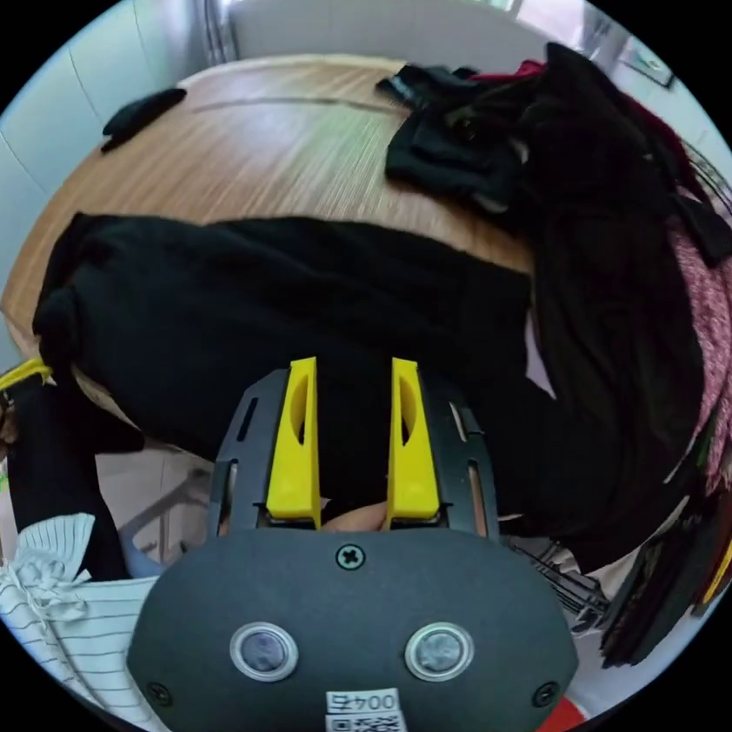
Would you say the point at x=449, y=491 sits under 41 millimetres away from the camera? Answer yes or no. no
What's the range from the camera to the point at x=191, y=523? I'd say 698 millimetres.
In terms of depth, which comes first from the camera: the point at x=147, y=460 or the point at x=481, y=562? The point at x=481, y=562.
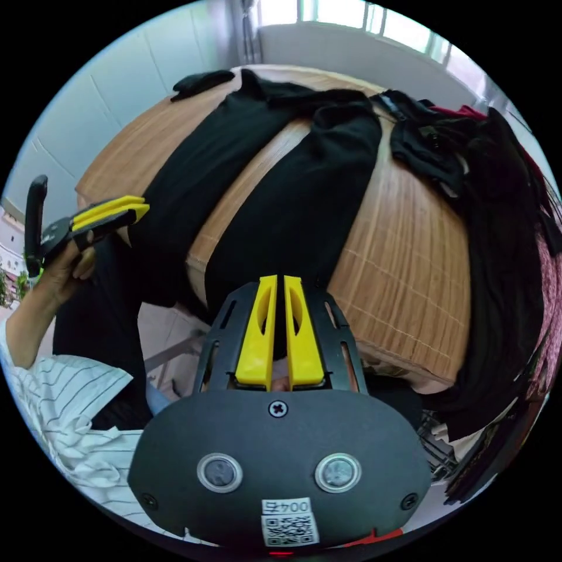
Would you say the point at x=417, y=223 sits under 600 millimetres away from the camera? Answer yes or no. yes
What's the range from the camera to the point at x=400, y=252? I'd say 230 millimetres.
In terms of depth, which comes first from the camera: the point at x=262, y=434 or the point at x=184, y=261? The point at x=262, y=434.
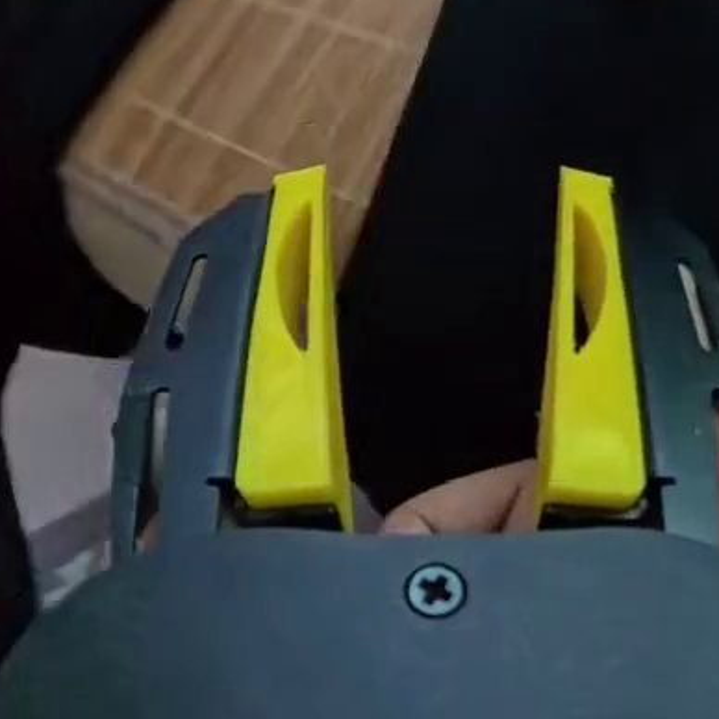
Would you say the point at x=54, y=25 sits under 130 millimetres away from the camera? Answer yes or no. no
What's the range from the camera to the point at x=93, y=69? I'd say 221 millimetres.
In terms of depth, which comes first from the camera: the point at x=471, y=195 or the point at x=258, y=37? The point at x=471, y=195.
